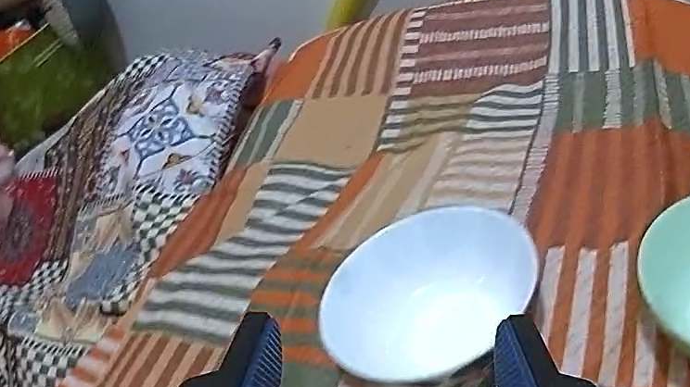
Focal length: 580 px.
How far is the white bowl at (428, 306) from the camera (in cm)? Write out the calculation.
Physical size ≈ 14.5 cm
Opposite edges: (332, 359), (526, 230)
Size in the image = √((526 - 332)² + (359 - 230)²) = 233 px
Depth = focal length × physical size / size in the image = 580 × 14.5 / 233 = 36.1 cm
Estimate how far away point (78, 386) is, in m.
0.442
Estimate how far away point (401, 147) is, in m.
0.648
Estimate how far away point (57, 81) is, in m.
1.414
